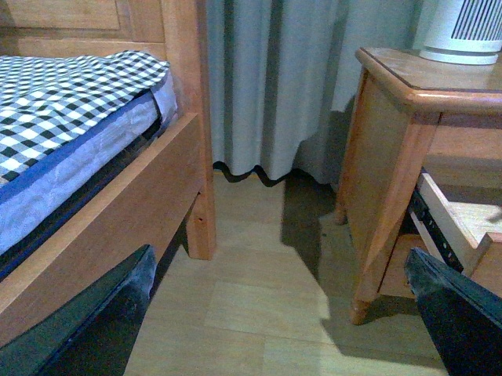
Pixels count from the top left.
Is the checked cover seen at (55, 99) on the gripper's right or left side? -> Left
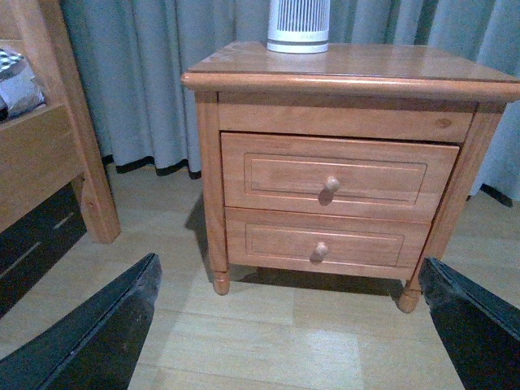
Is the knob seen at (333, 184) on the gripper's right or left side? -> Right
